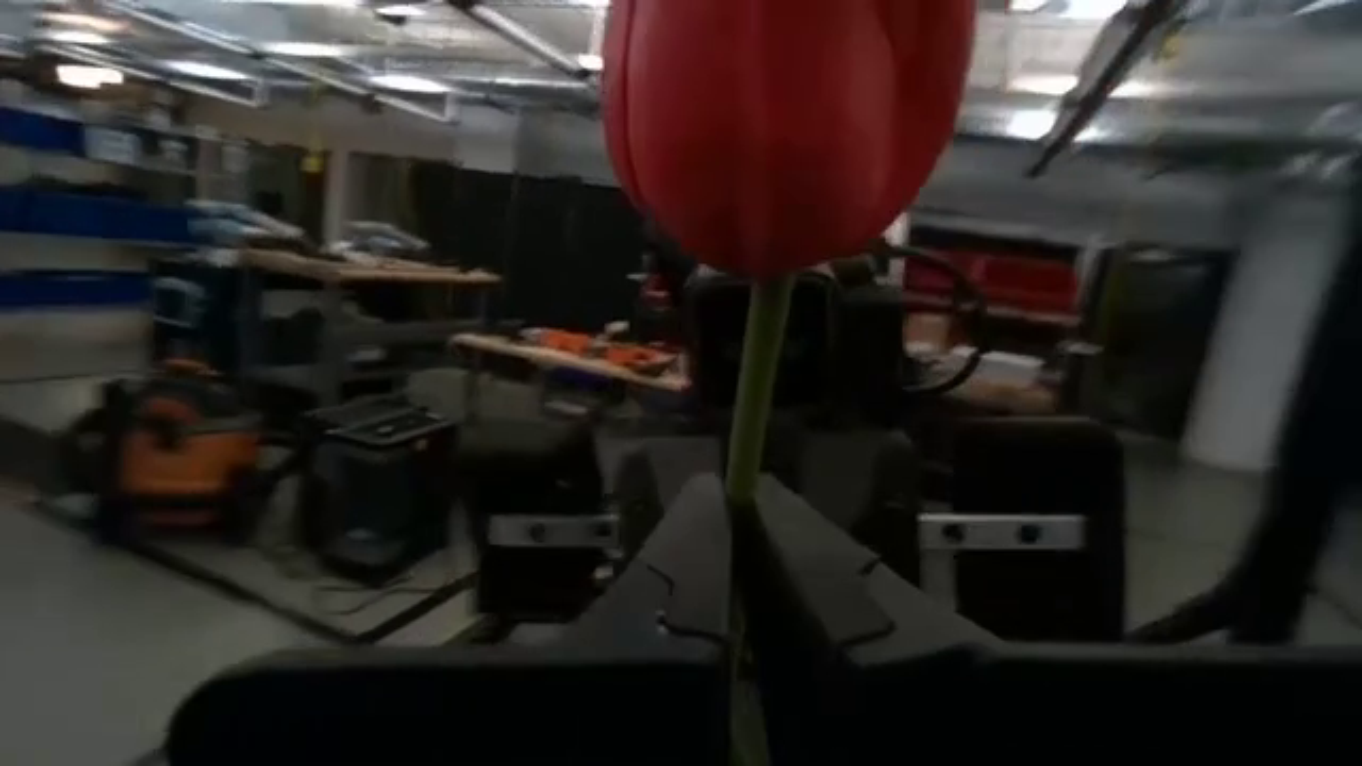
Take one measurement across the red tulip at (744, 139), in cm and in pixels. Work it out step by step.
Real size: about 4.1 cm
Edges: (607, 139), (948, 139)
Size in the image = 948 - 607 = 341 px
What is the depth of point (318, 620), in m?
2.232
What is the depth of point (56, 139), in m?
4.059
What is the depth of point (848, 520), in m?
0.170
